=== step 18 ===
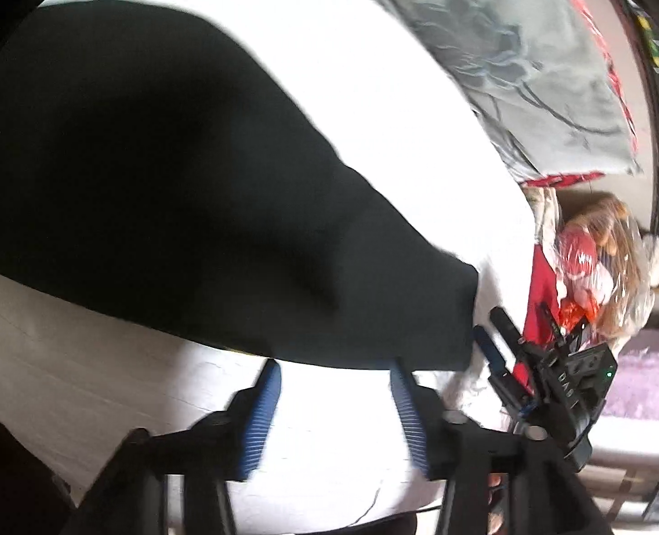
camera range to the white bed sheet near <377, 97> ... 20.4cm
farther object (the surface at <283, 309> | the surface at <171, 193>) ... the surface at <283, 309>
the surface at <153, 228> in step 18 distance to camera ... 10.6cm
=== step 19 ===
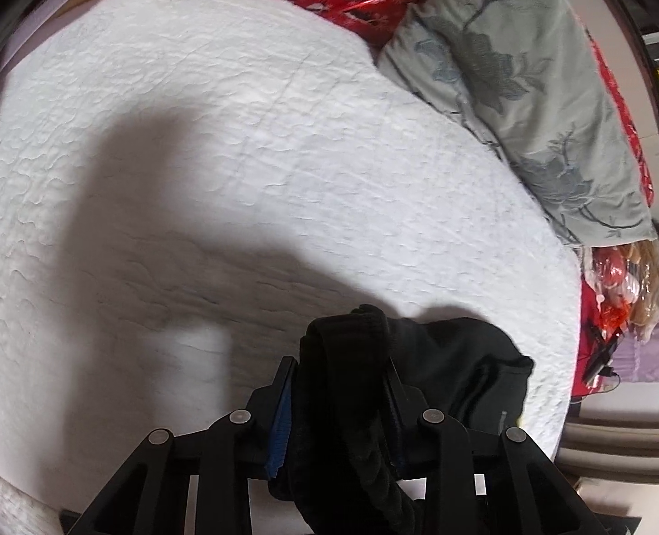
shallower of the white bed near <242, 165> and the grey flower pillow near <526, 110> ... the white bed
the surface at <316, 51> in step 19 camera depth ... 25.6cm
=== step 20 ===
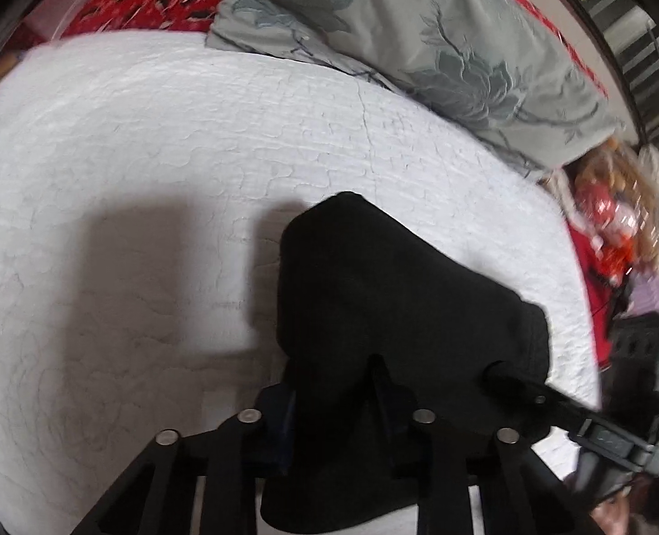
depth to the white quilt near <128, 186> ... 13.6cm
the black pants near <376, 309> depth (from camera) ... 13.2cm
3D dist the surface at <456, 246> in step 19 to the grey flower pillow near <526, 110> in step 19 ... 25.0cm
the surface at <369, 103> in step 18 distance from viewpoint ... 19.8cm
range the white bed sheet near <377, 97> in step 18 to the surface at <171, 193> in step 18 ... 18.2cm
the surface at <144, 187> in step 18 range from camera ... 10.3cm
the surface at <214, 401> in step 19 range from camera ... 15.6cm
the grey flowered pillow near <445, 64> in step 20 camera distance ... 27.3cm
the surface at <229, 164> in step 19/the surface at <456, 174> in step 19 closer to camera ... the surface at <229, 164> in step 19
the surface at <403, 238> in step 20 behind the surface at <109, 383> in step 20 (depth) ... 5.4cm
